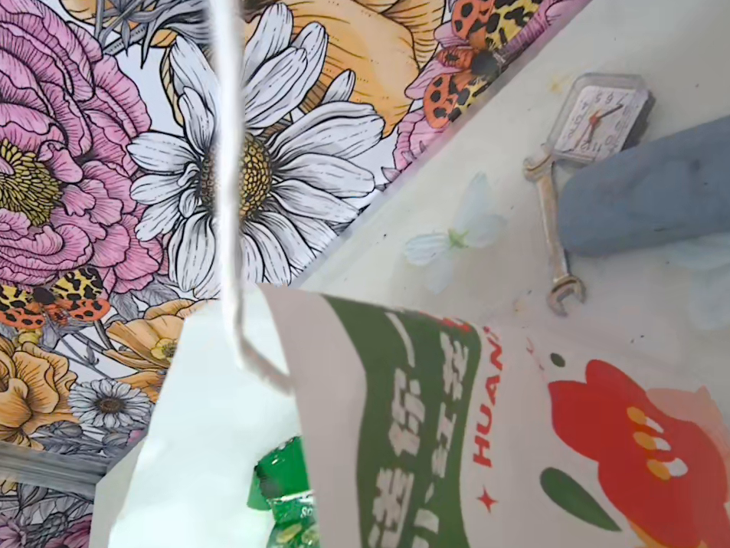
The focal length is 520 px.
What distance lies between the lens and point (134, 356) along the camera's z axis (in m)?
0.741

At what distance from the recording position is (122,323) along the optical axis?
697 millimetres

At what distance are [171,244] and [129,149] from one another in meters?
0.118

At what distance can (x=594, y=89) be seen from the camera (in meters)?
0.412

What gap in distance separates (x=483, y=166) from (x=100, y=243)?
0.435 meters

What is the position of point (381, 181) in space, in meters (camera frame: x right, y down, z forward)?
(0.018, -0.095, 0.633)

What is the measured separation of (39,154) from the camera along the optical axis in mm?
539

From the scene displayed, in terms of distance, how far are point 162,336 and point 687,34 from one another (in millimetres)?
659

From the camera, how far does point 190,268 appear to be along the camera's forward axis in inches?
25.97

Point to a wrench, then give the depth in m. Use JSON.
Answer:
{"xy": [551, 226], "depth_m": 0.419}

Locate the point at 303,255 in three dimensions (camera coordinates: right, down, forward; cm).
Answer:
(-8.0, -1.6, 67.9)

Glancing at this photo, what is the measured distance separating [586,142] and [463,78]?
7.90 inches

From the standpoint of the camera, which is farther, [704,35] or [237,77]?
[237,77]

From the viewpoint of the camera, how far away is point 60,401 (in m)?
0.776

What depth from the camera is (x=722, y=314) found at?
305 mm

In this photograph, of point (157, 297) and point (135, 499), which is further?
point (157, 297)

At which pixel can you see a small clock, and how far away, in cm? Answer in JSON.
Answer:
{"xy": [599, 119], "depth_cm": 40.4}

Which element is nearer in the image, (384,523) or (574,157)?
(384,523)

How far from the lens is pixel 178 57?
508 millimetres
